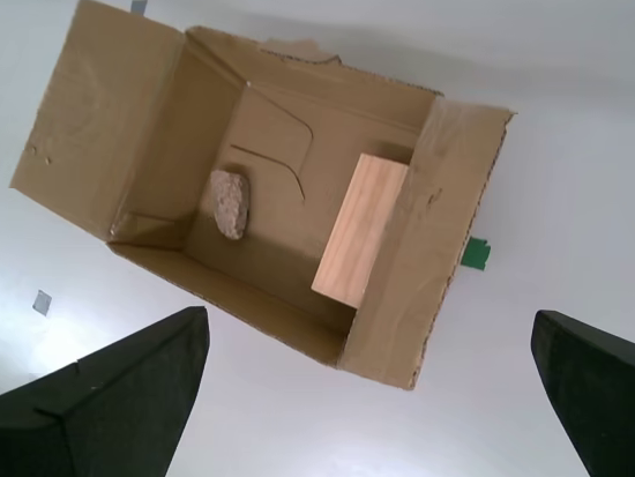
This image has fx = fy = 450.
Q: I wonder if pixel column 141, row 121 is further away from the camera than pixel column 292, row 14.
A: No.
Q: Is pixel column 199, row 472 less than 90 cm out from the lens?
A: Yes.
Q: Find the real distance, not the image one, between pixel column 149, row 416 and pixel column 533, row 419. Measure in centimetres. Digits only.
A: 36.4
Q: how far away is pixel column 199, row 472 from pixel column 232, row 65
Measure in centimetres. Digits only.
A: 41.2
